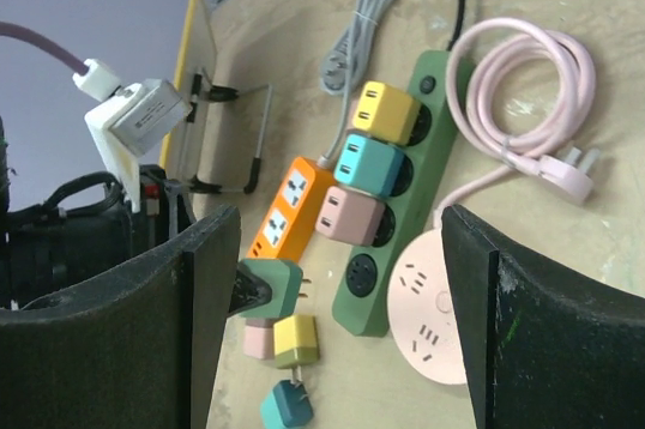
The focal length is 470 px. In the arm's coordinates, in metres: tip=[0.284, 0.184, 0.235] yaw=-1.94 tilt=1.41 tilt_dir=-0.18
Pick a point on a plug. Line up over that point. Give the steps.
Plug: at (565, 176)
Going straight down, the gripper lands at: (614, 291)
Offset right in the picture ≈ -0.001 m
Offset up in the picture ≈ 0.065 m
Picture right, in the arm's axes = (cos(yaw), sin(yaw)) = (cos(-1.94), sin(-1.94)) = (-0.361, -0.933)
Picture up, in the arm's axes = (-sin(yaw), cos(yaw)) = (0.933, -0.361)
Move = offset right × picture right + offset up × picture up = -0.001 × (-0.361, -0.933) + 0.065 × (0.933, -0.361) = (0.061, -0.023) m
Target = tip + move = (0.284, 0.184) + (0.061, -0.023) = (0.345, 0.161) m
Distance to move = √(0.061² + (-0.023)²) = 0.065 m
Lined up already (within 0.02 m)? 0.065 ≥ 0.02, so no
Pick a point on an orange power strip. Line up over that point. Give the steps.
Orange power strip: at (287, 228)
Going straight down, the gripper lands at: (614, 291)
Offset right in the picture ≈ -0.288 m
Offset up in the picture ≈ 0.099 m
Picture right, in the arm's axes = (cos(yaw), sin(yaw)) = (cos(-1.94), sin(-1.94)) = (-0.361, -0.933)
Picture up, in the arm's axes = (-sin(yaw), cos(yaw)) = (0.933, -0.361)
Move = offset right × picture right + offset up × picture up = -0.288 × (-0.361, -0.933) + 0.099 × (0.933, -0.361) = (0.196, 0.233) m
Target = tip + move = (0.284, 0.184) + (0.196, 0.233) = (0.480, 0.417) m
Distance to move = √(0.196² + 0.233²) = 0.304 m
Lined up already (within 0.02 m)? 0.304 ≥ 0.02, so no
